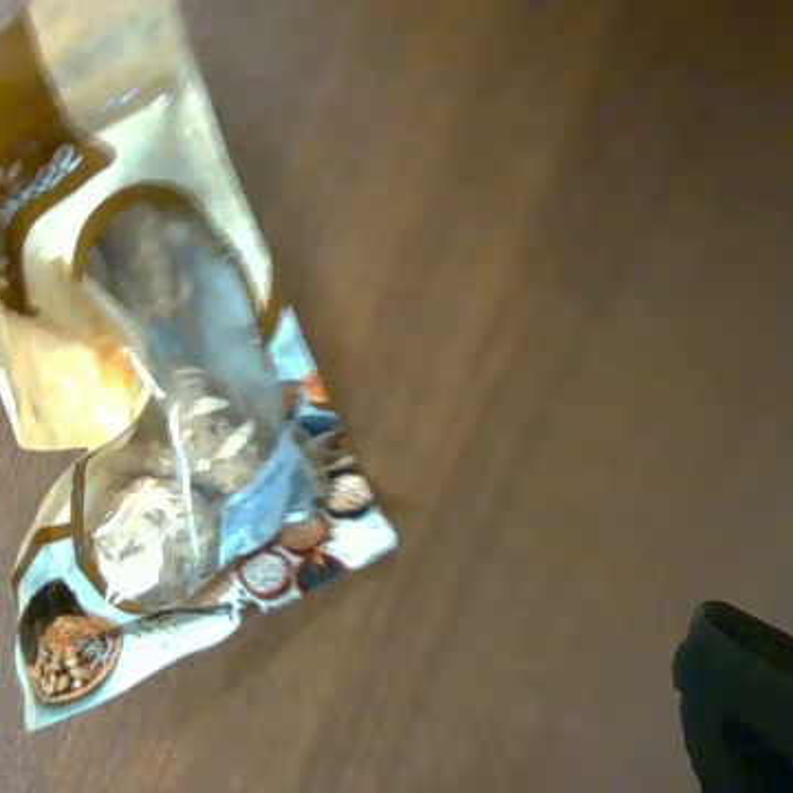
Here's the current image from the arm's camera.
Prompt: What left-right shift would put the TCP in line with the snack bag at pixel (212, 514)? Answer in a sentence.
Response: The lateral move that lines the hand up with the snack bag is 3.3 cm left.

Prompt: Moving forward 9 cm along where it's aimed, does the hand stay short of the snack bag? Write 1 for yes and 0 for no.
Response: 1

